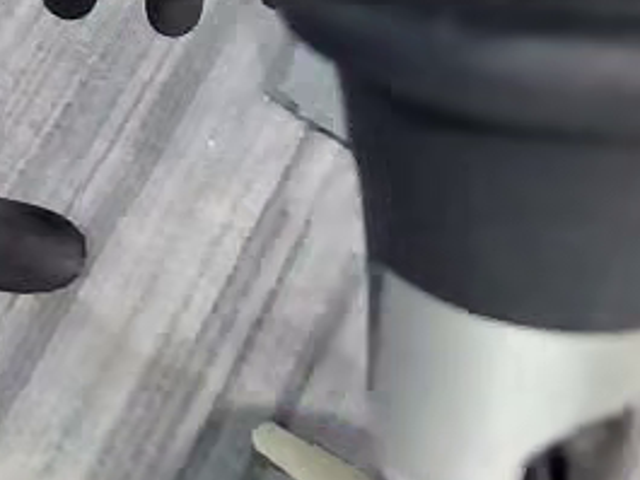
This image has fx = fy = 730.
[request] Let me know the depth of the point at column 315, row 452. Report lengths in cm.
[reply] The point at column 315, row 452 sits about 53.8 cm away.
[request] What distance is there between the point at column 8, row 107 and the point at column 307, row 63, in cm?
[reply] I get 24.3 cm.
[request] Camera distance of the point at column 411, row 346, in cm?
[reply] Looks like 9.3 cm.
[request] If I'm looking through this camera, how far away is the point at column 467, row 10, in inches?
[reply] Its depth is about 2.1 in.
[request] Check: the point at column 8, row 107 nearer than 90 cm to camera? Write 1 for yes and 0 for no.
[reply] 1
